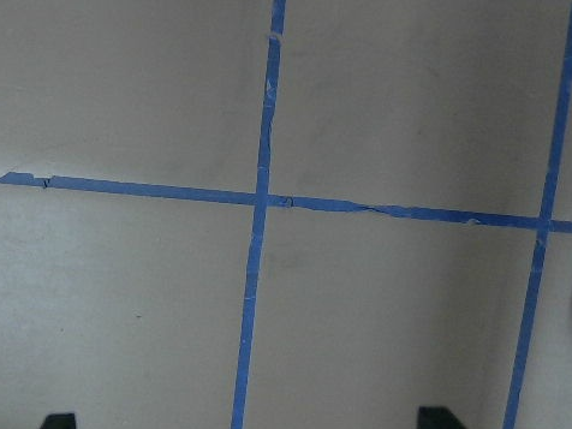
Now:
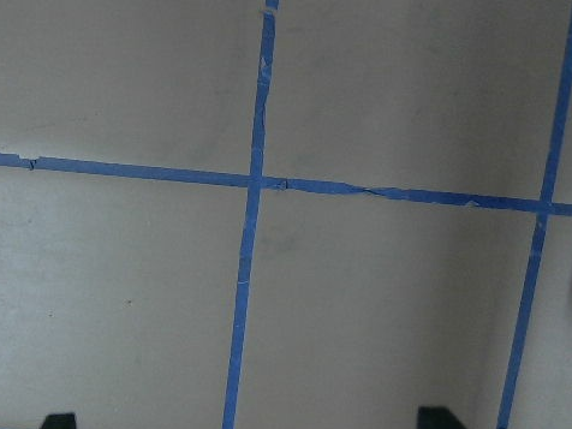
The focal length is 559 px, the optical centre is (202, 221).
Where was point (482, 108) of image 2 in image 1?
[482, 129]
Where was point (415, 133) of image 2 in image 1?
[416, 153]
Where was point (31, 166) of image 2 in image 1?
[45, 185]
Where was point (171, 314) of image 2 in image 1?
[179, 329]
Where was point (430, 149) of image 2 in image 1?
[432, 168]
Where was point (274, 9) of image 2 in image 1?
[279, 34]
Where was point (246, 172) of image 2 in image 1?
[253, 190]
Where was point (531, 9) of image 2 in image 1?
[528, 33]
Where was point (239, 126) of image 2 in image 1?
[246, 146]
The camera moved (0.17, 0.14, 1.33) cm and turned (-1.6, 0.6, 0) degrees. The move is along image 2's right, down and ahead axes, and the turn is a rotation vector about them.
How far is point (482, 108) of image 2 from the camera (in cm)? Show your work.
Same point in image 1: (482, 129)
Lens distortion: small
Without the rotation = (482, 129) rotated by (1.6, -0.6, 0) degrees = (476, 113)
Disparity in x = 476 - 482 = -6 px, too small to triangulate
Estimated depth: about 44.5 cm
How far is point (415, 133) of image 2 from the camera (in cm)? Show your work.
Same point in image 1: (416, 153)
Lens distortion: small
Without the rotation = (416, 153) rotated by (1.6, -0.6, 0) degrees = (410, 137)
Disparity in x = 410 - 415 = -5 px, too small to triangulate
Estimated depth: about 44.8 cm
